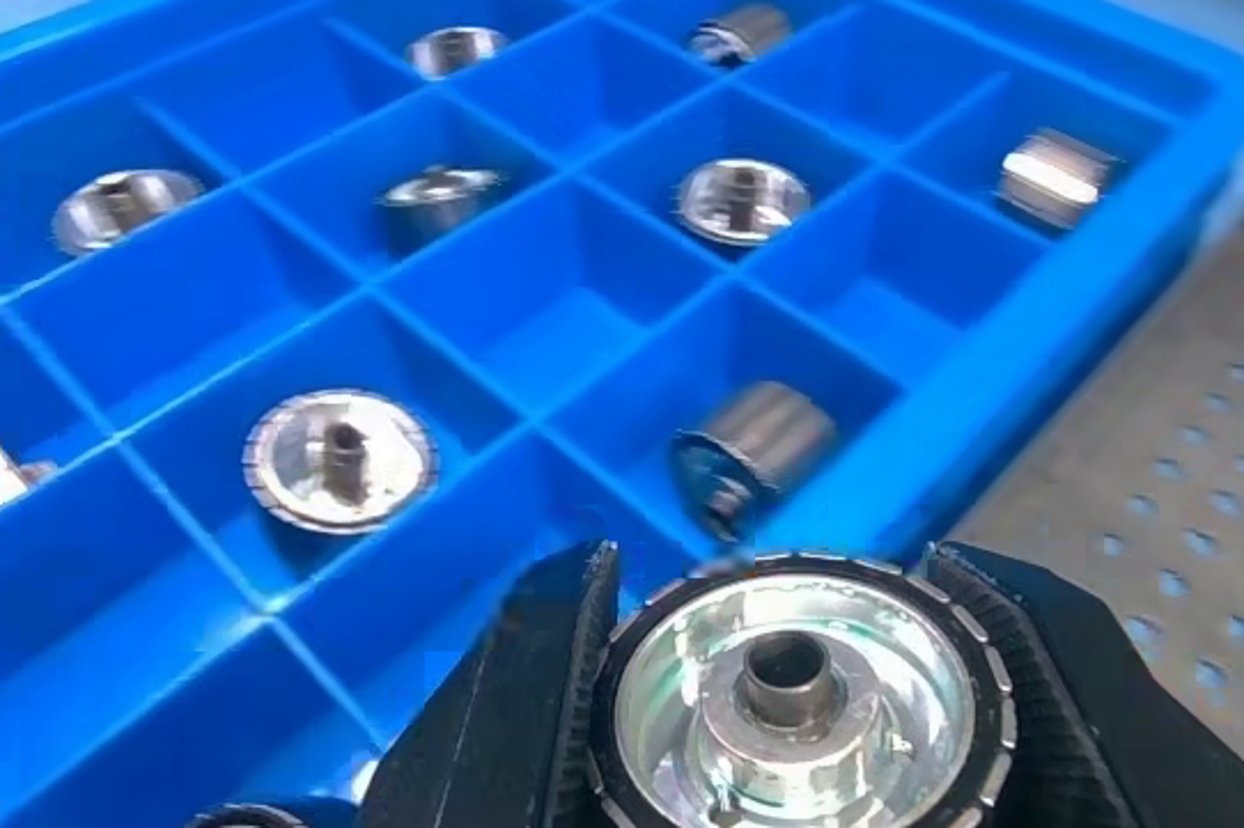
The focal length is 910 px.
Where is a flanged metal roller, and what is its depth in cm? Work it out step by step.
Location: (806, 725)
Edges: (600, 786), (1001, 786)
Size in the image = 1001 − 600 = 401 px
True size ≈ 3.1 cm
Distance = focal length × true size ÷ size in the image = 910 × 3.1 ÷ 401 = 7.0 cm
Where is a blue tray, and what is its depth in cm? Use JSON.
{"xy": [164, 652], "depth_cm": 18.0}
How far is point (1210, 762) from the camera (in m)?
0.061
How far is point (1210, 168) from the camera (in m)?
0.215
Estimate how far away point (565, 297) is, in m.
0.241
